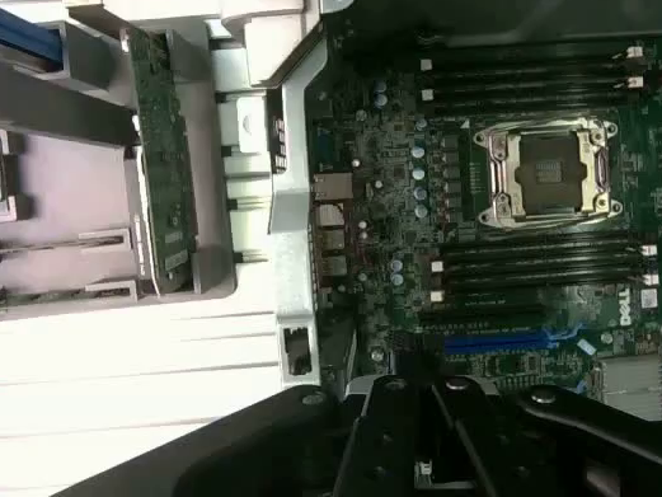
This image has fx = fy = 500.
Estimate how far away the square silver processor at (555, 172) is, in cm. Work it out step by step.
Real span ≈ 8.4 cm
Edges: (489, 177), (607, 169)
Span in pixels = √((607 − 489)² + (177 − 169)²) = 118 px
Distance = focal length × real span ÷ span in pixels = 500 × 8.4 ÷ 118 = 35.6 cm
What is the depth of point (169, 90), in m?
0.325
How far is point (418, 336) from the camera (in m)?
0.356
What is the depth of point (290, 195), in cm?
21.7
